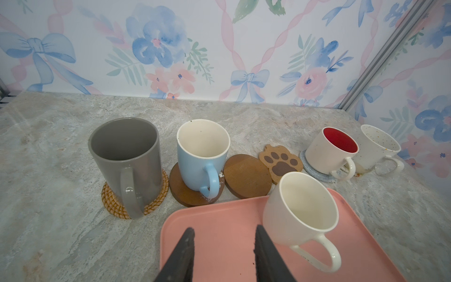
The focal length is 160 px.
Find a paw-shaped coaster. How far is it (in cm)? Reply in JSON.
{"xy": [282, 162], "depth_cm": 39.9}
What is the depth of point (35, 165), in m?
0.282
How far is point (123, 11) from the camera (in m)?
0.374
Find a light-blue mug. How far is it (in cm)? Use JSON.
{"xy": [202, 137], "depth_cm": 28.8}
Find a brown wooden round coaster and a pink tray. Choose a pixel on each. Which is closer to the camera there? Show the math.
Brown wooden round coaster: at (246, 173), depth ≈ 34.7 cm
Pink tray: at (224, 223), depth ≈ 27.4 cm
Depths: 27.4 < 34.7
Answer: pink tray
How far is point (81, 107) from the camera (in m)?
0.402
